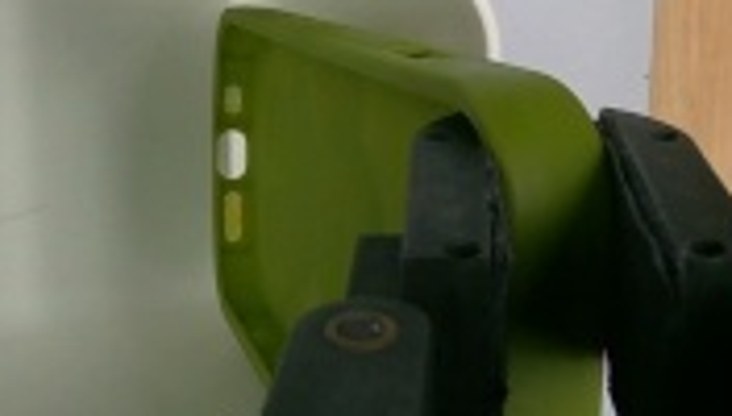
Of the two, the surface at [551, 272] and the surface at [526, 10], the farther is the surface at [526, 10].
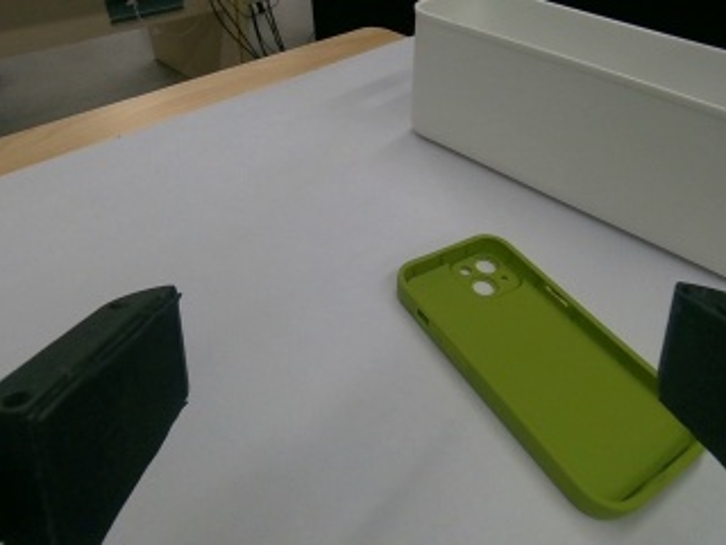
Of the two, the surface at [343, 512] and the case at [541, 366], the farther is the case at [541, 366].
